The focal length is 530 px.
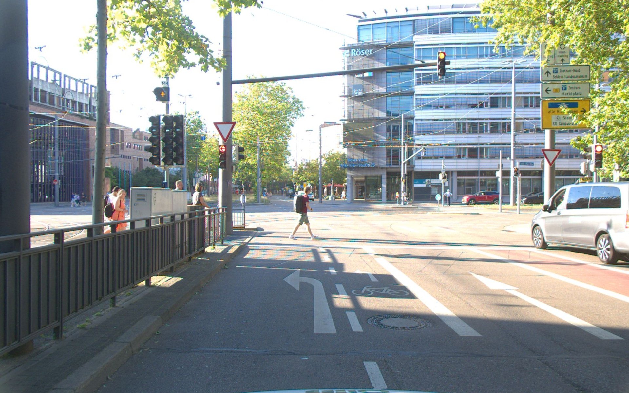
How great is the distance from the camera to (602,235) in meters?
12.7

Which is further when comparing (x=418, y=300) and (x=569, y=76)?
(x=569, y=76)

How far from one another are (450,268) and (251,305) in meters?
5.46

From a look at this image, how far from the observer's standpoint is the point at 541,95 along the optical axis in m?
22.3

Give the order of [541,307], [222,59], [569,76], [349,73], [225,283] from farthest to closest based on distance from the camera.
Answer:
[569,76] → [349,73] → [222,59] → [225,283] → [541,307]

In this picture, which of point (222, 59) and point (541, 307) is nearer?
point (541, 307)

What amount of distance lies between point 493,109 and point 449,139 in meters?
7.04

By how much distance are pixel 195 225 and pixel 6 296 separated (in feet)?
23.4

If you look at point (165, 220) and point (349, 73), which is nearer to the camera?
point (165, 220)

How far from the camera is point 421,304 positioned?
7.35m

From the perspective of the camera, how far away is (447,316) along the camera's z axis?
22.1ft

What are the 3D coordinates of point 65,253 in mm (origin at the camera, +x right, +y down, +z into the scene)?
(-2433, 553, 5067)

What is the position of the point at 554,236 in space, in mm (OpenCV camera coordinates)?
(6627, 1171, 14943)

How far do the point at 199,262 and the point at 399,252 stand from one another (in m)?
5.72

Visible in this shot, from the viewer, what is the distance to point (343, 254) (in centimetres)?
1317

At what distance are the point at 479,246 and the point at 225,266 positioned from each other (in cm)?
850

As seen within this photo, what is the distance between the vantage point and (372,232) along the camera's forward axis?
20739 millimetres

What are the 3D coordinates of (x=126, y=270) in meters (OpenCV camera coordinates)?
(-2.45, 0.93, 6.72)

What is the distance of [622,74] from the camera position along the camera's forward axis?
23.4 meters

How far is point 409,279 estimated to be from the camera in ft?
31.1

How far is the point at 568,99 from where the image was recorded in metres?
22.5

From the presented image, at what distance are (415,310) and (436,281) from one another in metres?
2.51

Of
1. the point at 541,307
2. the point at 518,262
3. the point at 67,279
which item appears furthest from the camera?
the point at 518,262
